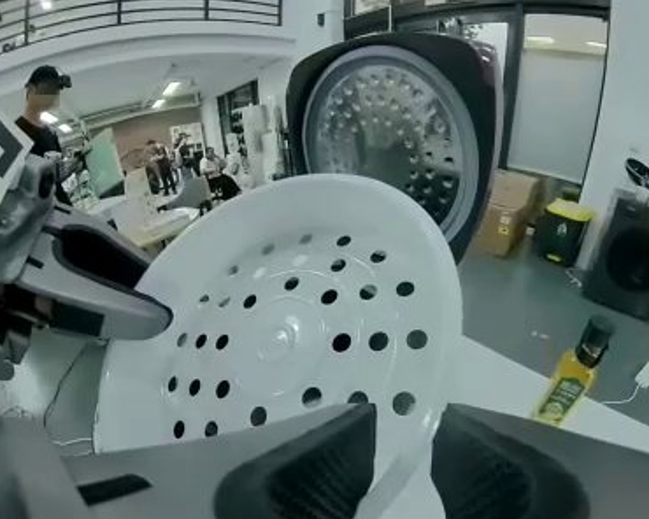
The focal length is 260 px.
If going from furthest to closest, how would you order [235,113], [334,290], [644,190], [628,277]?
[235,113] > [628,277] > [644,190] > [334,290]

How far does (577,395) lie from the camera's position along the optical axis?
21.0 cm

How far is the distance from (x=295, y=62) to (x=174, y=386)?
16.348 ft

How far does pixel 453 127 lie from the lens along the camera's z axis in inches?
7.65

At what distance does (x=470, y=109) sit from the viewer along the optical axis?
0.558ft

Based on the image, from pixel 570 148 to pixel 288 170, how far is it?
387.5cm

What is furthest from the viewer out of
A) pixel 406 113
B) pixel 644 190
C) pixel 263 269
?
pixel 644 190

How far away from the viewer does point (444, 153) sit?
215 millimetres

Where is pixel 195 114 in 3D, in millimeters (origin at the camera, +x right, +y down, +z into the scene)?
(-2830, -2972, 5288)

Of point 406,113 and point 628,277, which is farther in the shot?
point 628,277

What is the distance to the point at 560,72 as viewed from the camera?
1.594m

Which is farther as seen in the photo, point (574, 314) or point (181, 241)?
point (574, 314)

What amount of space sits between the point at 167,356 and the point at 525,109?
10.673 feet

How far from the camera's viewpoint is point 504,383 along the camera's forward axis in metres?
0.354

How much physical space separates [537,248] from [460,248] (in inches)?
102.66

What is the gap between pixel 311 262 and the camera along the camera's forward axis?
18.3 centimetres

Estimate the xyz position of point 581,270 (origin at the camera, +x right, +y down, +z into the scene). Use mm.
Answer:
(2310, 83, 1679)

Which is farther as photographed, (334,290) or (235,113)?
(235,113)

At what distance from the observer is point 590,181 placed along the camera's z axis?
1570 mm

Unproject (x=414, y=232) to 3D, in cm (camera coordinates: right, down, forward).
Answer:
(4.8, -1.5, 13.6)

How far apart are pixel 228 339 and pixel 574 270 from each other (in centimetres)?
275.3

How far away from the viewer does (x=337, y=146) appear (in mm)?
312

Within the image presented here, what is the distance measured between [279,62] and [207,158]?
217.1 cm
